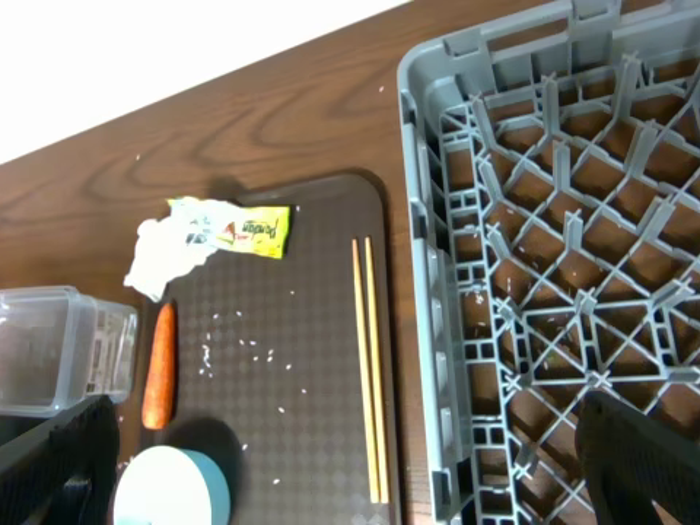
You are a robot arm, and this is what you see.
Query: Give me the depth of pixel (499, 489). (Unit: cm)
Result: In camera coordinates, pixel (499, 489) has a depth of 36.7 cm.
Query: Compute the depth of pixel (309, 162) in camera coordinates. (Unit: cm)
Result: The range from the camera to pixel (309, 162) is 52.2 cm.
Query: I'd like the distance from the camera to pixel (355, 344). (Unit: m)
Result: The distance between the lens and pixel (355, 344) is 0.451 m.
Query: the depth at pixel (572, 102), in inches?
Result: Seen from the camera, pixel (572, 102) lies at a depth of 15.9 in.
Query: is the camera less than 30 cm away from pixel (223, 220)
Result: Nope
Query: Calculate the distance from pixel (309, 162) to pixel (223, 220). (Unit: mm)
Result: The segment joining pixel (309, 162) and pixel (223, 220) has a length of 115 mm.
